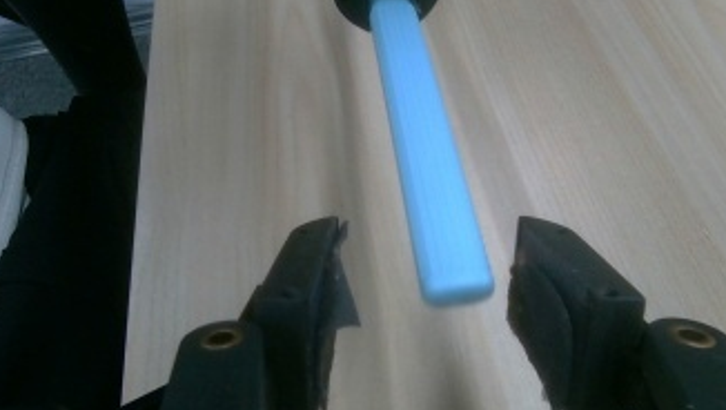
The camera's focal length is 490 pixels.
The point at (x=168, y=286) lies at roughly 0.165 meters from the camera.
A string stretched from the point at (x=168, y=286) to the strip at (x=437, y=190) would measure 0.111 meters.
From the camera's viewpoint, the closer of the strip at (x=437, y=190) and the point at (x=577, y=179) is the strip at (x=437, y=190).
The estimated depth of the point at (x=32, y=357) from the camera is 0.185 meters.
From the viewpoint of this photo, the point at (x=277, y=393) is 0.071 meters away.
